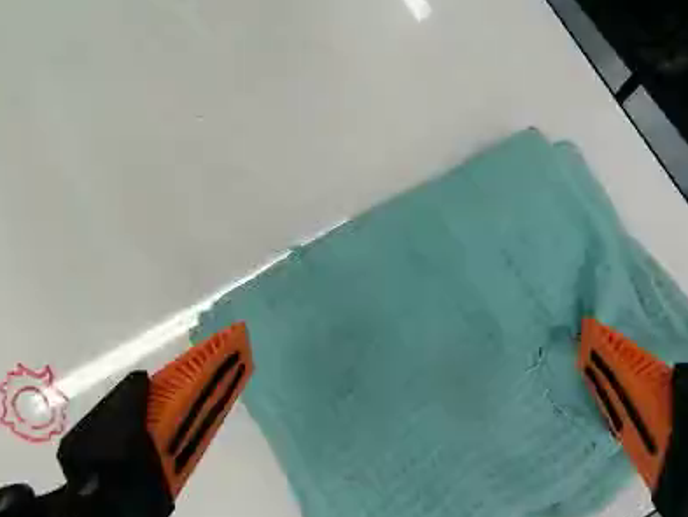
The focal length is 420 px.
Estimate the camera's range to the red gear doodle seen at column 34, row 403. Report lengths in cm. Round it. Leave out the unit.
28
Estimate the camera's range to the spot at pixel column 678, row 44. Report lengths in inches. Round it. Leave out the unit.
10
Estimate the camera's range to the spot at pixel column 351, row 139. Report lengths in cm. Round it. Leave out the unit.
27
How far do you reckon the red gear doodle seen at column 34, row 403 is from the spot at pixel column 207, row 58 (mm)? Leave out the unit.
236
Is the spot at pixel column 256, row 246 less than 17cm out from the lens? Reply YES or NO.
NO.
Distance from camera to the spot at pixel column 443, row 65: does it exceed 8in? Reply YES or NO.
YES.
